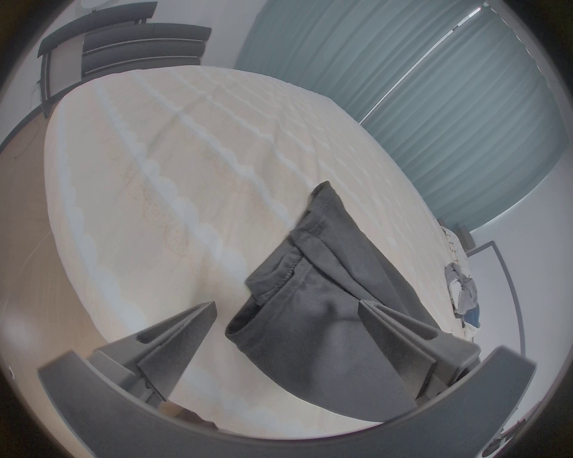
I want to know how far point column 265, row 291 is from point column 271, row 113. [cm] Number only. Answer: 32.2
Tell which is farther away: point column 223, row 113 or point column 271, row 113. Answer: point column 271, row 113
what depth is point column 265, row 291 at
[cm] Number only. Answer: 11.0
the depth at point column 297, row 255 (cm)? Number only. Answer: 14.0
Out of point column 415, row 257 and point column 348, row 98, which one is the farther away? Answer: point column 348, row 98
From where this photo was taken, how far away is point column 283, row 132 (cm)? Number only. Answer: 24.6
Please determine how far apart point column 283, row 132 and point column 297, row 255 are. [cm] Number only. Answer: 22.3
